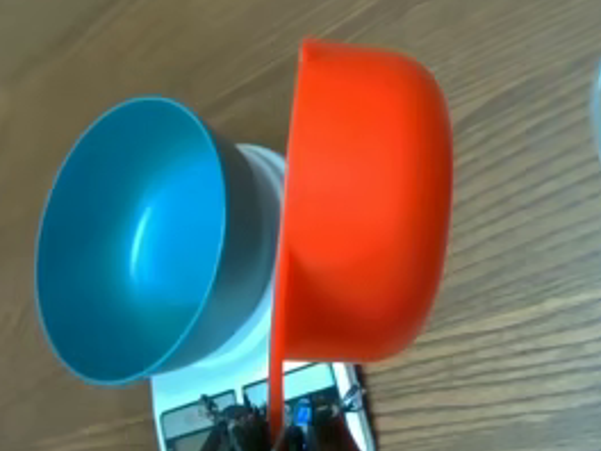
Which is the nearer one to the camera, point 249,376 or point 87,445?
point 249,376

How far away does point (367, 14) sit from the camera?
48.1cm

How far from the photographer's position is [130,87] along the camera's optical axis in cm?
62.1

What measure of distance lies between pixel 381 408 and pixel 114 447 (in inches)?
8.88

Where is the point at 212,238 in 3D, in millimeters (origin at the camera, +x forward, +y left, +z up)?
(472, 56, -7)

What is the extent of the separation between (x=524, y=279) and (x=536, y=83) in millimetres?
107

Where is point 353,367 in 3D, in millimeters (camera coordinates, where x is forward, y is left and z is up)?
(421, -30, -79)

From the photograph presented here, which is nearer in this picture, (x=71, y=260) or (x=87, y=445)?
(x=71, y=260)

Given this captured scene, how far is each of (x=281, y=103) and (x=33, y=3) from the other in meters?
0.295

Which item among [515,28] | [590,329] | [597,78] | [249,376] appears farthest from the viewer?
[249,376]

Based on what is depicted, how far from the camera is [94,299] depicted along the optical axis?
482 millimetres

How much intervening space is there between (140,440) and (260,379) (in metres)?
0.137

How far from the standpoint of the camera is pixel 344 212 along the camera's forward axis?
93 mm

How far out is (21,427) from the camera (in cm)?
61.8

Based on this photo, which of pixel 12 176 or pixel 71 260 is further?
pixel 12 176

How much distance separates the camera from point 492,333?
1.273 feet

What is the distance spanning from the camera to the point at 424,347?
411 mm

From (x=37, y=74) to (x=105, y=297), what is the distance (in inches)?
12.97

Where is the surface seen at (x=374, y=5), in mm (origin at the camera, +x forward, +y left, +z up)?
(478, -49, 145)

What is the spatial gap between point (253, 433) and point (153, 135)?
1.303 ft

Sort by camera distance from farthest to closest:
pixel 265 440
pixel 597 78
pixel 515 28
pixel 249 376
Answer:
pixel 249 376
pixel 515 28
pixel 597 78
pixel 265 440

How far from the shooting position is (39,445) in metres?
0.598

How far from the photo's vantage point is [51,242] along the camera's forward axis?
477mm
